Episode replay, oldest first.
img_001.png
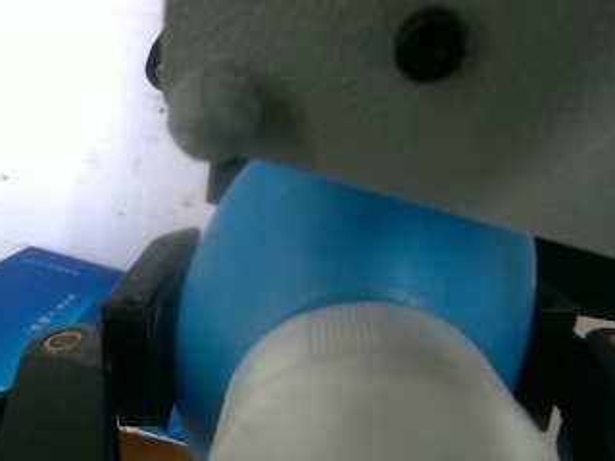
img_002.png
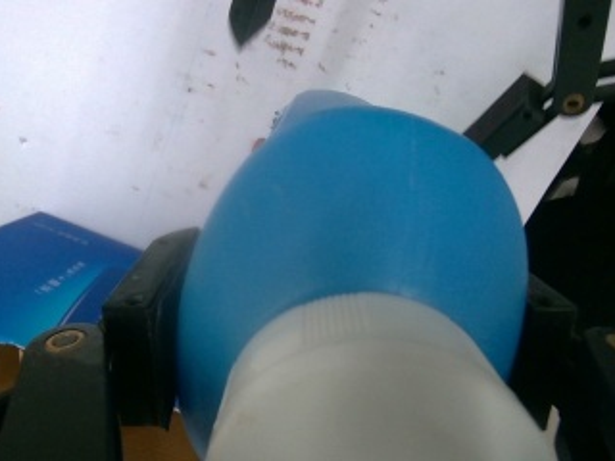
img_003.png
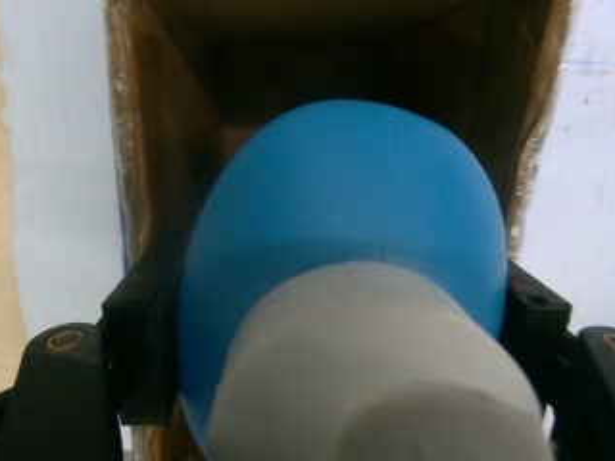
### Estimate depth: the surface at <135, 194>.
3.9 inches

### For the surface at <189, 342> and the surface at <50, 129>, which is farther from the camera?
the surface at <50, 129>

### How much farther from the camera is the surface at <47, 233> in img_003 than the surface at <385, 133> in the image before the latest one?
7.7 inches

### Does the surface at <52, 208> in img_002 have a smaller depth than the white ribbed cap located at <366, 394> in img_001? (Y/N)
N

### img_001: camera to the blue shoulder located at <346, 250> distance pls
2.6 inches

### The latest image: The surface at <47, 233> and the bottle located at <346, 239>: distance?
10.6 inches

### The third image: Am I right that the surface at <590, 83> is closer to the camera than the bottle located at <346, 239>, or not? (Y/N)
N

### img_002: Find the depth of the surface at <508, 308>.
3.0 inches

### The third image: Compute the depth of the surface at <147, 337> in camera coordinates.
2.7 inches

